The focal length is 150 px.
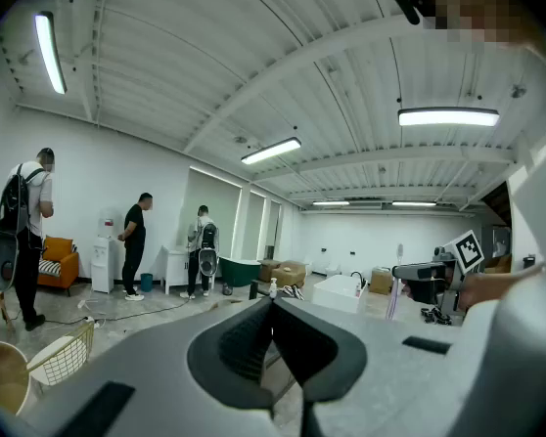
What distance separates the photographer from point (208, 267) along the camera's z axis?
2.264 m

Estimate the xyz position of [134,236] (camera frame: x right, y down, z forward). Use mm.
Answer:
(-1919, 221, 1579)

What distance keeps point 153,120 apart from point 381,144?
362.4 centimetres

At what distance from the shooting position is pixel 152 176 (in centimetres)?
223.0

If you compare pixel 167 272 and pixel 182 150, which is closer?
pixel 167 272

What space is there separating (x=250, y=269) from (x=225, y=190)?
6.721 feet

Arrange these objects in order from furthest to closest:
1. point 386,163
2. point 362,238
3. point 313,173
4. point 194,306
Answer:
point 362,238 > point 313,173 > point 386,163 > point 194,306

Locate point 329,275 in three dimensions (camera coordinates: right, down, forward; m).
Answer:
(1.866, 1.857, 4.507)

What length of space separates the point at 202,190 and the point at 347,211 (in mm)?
4444

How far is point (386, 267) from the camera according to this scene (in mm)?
3936

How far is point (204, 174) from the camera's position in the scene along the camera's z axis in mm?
3134

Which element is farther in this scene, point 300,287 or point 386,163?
point 300,287

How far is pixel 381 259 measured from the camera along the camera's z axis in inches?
161.14

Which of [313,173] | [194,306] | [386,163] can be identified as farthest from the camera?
[313,173]

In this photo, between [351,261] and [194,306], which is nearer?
[194,306]

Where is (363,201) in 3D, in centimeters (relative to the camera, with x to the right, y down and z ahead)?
(276.3, -53.1, 413.8)

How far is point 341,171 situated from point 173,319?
3948mm

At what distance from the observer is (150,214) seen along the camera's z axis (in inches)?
87.66

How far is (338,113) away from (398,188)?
9.106 feet

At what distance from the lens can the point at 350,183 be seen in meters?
3.527

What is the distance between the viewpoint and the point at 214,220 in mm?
3358

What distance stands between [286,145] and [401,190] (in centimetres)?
317.6

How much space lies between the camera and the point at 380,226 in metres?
4.295
